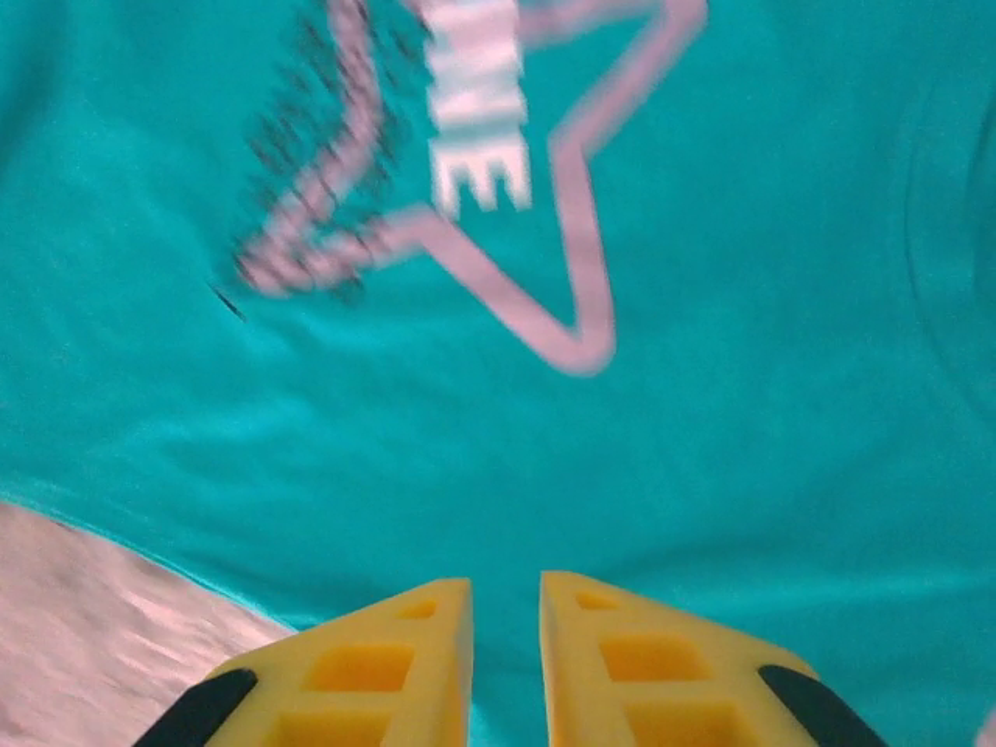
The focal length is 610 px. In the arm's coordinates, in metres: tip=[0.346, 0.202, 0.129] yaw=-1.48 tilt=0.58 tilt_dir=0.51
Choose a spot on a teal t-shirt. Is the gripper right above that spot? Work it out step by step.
Teal t-shirt: at (396, 294)
Going straight down, the gripper lands at: (590, 509)
Offset right in the image ~ -0.065 m
Offset up in the image ~ 0.074 m
Image right, in the arm's axes = (cos(yaw), sin(yaw)) = (cos(-1.48), sin(-1.48)) = (0.091, -0.996)
Image up, in the arm's axes = (-sin(yaw), cos(yaw)) = (0.996, 0.091)
Move = offset right * image right + offset up * image up = -0.065 * (0.091, -0.996) + 0.074 * (0.996, 0.091) = (0.068, 0.071) m
Target = tip + move = (0.346, 0.202) + (0.068, 0.071) = (0.414, 0.273) m
Length of the move = sqrt(0.068**2 + 0.071**2) = 0.098 m
Lined up (within 0.02 m)? 0.098 >= 0.02, so no
